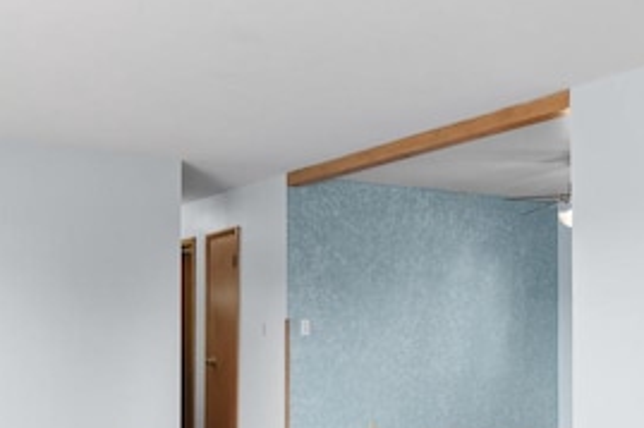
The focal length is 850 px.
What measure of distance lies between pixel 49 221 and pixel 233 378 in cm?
238

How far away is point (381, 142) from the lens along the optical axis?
6.03 m

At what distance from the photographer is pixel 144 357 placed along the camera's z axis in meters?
6.14

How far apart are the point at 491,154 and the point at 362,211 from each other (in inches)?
59.4

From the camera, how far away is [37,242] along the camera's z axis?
18.9 ft

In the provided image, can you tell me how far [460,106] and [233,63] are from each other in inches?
58.9

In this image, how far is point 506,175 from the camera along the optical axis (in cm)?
717

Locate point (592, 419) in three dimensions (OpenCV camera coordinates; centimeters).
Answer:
(143, 109, 446)

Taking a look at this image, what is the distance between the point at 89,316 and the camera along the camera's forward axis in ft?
19.4

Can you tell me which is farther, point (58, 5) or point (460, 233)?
point (460, 233)

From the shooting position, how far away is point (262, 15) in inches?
143

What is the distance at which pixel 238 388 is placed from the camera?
734 centimetres

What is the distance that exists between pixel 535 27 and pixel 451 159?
2.62 meters

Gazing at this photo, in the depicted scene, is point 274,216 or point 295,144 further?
point 274,216

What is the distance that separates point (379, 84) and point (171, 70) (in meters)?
1.10

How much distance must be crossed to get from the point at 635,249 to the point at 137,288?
345 centimetres

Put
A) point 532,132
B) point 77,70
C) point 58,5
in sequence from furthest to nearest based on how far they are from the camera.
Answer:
point 532,132, point 77,70, point 58,5

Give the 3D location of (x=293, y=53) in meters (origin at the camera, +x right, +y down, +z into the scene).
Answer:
(-0.14, -0.74, 4.12)

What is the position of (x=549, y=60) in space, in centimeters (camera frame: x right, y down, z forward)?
(110, -73, 428)

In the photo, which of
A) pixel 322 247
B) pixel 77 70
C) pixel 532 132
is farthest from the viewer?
pixel 322 247

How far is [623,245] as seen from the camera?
4.44 m

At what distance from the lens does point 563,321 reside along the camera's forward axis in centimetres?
874

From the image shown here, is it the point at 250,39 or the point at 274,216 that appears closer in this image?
the point at 250,39
